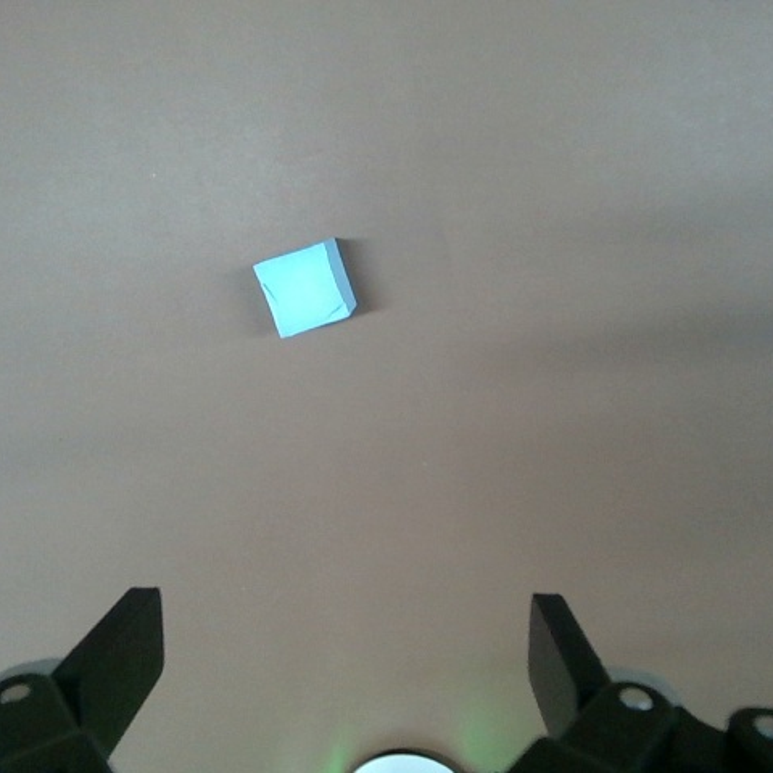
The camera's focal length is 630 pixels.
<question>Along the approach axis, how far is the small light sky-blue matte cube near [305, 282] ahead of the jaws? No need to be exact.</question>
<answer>Close to 0.33 meters.</answer>
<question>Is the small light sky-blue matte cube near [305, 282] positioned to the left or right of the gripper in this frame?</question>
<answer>For the small light sky-blue matte cube near [305, 282], it's left.</answer>
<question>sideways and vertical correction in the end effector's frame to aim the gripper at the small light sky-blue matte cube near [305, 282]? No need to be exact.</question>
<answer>The alignment correction needed for the small light sky-blue matte cube near [305, 282] in gripper coordinates is 0.05 meters left and 0.12 meters up.</answer>
